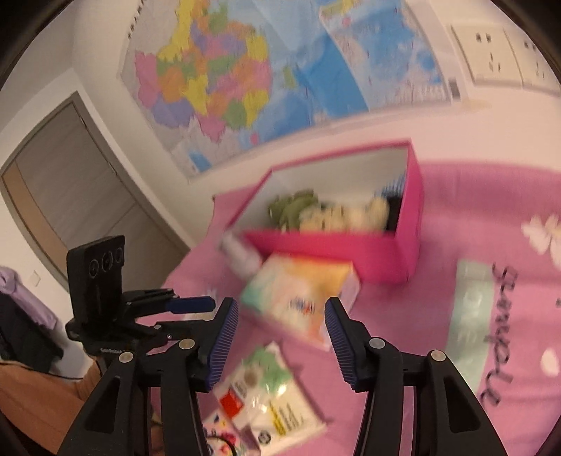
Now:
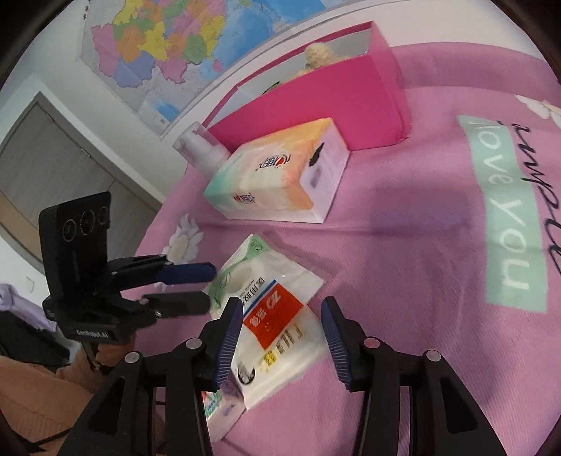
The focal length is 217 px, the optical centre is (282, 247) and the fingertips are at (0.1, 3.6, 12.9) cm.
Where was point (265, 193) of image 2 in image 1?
[292, 327]
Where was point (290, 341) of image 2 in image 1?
[295, 424]
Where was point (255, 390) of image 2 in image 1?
[269, 447]
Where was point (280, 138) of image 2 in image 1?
[309, 276]
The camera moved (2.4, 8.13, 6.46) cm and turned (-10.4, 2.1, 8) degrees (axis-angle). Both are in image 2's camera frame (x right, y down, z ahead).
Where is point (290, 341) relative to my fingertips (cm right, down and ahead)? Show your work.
Same point in image 1: (295, 424)
Lens distortion: too large to triangulate
Estimated depth ≈ 12.0 cm
Right of the camera ≈ 0.5 cm
Down from the camera ≈ 5.6 cm
Offset = (right, down, depth) − fingertips = (0.5, 5.6, 12.0) − (0.1, 3.6, 12.9) = (0.4, 2.0, -0.9) cm
Would the fingertips close on that exact spot? maybe
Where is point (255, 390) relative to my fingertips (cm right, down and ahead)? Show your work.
Same point in image 1: (269, 447)
Lens distortion: too large to triangulate
Estimated depth ≈ 11.4 cm
Right of the camera ≈ -1.7 cm
Down from the camera ≈ 9.0 cm
Offset = (right, down, depth) − fingertips = (-1.7, 9.0, 11.4) − (0.1, 3.6, 12.9) = (-1.8, 5.4, -1.5) cm
Would the fingertips close on that exact spot? no
